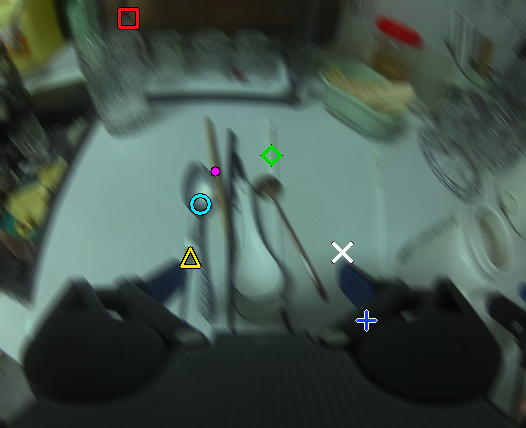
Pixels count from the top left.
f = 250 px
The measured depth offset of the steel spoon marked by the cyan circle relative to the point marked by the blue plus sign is 0.193 metres.
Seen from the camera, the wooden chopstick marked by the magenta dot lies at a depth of 0.287 metres.
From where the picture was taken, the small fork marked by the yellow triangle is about 0.240 metres away.
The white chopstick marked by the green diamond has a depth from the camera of 0.311 metres.
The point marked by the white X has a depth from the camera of 0.260 metres.
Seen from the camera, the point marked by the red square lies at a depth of 0.267 metres.
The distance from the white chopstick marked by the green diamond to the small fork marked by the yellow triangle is 0.162 metres.
